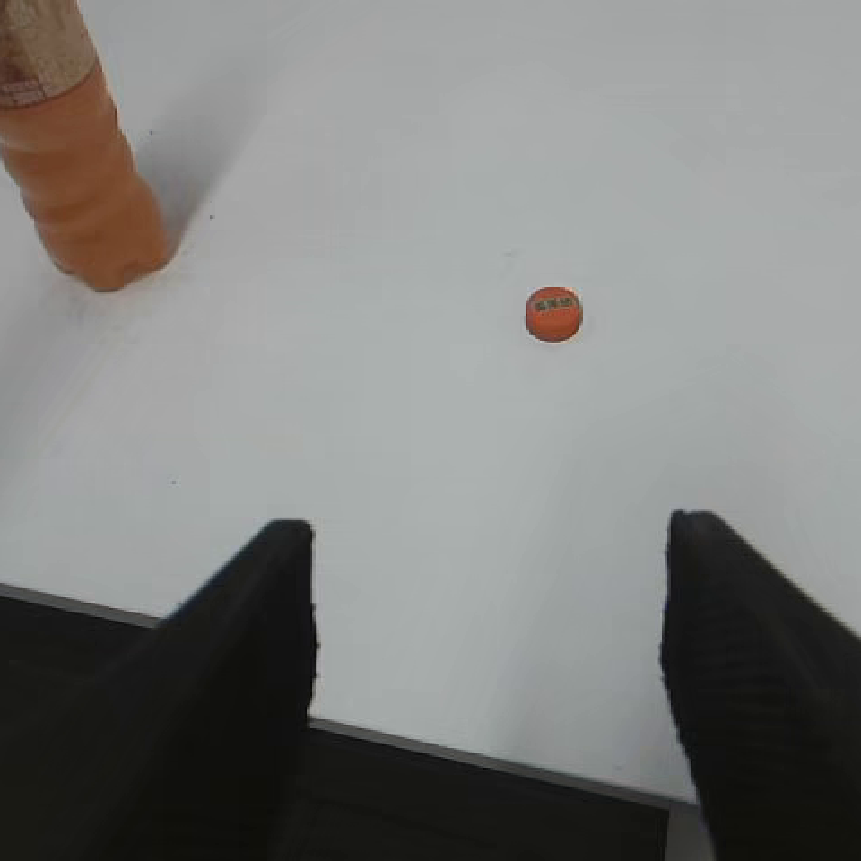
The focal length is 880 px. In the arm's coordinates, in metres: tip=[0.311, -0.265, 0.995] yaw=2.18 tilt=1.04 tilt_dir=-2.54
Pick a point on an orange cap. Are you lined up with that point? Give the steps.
Orange cap: pixel (555, 314)
Spot straight below the gripper: (480, 849)
Gap right in the image ≈ 0.039 m
Gap up in the image ≈ 0.237 m
Image right, in the arm's axes = (cos(yaw), sin(yaw)) = (cos(2.18), sin(2.18)) = (-0.572, 0.820)
Image up, in the arm's axes = (-sin(yaw), cos(yaw)) = (-0.820, -0.572)
Move = gap right * image right + gap up * image up = 0.039 * (-0.572, 0.820) + 0.237 * (-0.820, -0.572) = (-0.217, -0.104) m
Goal = tip + move = (0.311, -0.265) + (-0.217, -0.104) = (0.094, -0.369) m
Length of the move = sqrt((-0.217)^2 + (-0.104)^2) = 0.241 m
Lined up (within 0.02 m)? 0.241 >= 0.02, so no
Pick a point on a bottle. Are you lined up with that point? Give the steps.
Bottle: pixel (20, 58)
Spot straight below the gripper: (480, 849)
Gap right in the image ≈ -0.185 m
Gap up in the image ≈ 0.277 m
Image right, in the arm's axes = (cos(yaw), sin(yaw)) = (cos(2.18), sin(2.18)) = (-0.572, 0.820)
Image up, in the arm's axes = (-sin(yaw), cos(yaw)) = (-0.820, -0.572)
Move = gap right * image right + gap up * image up = -0.185 * (-0.572, 0.820) + 0.277 * (-0.820, -0.572) = (-0.121, -0.310) m
Goal = tip + move = (0.311, -0.265) + (-0.121, -0.310) = (0.190, -0.575) m
Length of the move = sqrt((-0.121)^2 + (-0.310)^2) = 0.333 m
Lined up (within 0.02 m)? 0.333 >= 0.02, so no
